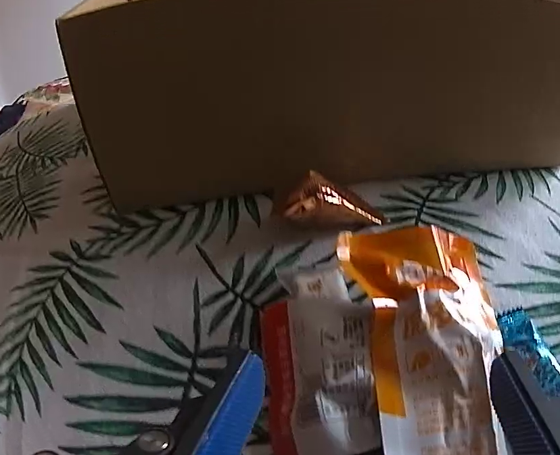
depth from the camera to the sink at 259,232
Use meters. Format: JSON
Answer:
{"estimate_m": null}
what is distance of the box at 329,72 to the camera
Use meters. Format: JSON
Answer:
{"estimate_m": 0.188}
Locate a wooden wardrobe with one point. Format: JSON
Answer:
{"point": null}
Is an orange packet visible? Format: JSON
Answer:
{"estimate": true}
